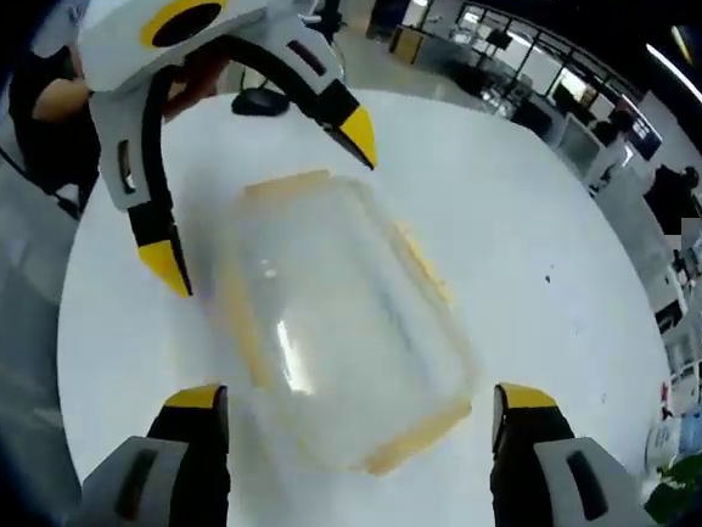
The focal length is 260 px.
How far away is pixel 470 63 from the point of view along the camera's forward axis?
3.417 meters

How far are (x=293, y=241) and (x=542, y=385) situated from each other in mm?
297

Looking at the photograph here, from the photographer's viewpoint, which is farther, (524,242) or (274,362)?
(524,242)

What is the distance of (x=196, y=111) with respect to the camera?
1.105 ft

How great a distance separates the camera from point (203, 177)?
0.837 ft

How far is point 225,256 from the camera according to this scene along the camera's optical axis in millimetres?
210

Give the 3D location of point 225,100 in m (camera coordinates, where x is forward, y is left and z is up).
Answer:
(0.367, 0.235, 0.302)

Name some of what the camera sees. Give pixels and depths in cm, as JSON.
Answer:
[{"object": "container", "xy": [344, 320], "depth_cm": 20.1}]

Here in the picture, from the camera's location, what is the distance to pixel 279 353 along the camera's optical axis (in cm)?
17.8

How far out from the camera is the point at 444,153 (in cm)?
38.0

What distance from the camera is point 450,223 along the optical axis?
28.8 cm

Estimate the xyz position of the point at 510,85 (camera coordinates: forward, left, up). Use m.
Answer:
(3.172, -2.848, 3.256)

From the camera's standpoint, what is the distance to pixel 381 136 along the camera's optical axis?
36.4 cm

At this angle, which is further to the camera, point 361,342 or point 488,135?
point 488,135

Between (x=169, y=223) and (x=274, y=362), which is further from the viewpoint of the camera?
(x=274, y=362)

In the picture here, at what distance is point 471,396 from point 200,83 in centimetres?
30.8

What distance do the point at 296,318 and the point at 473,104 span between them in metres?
4.312

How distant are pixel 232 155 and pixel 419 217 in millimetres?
242
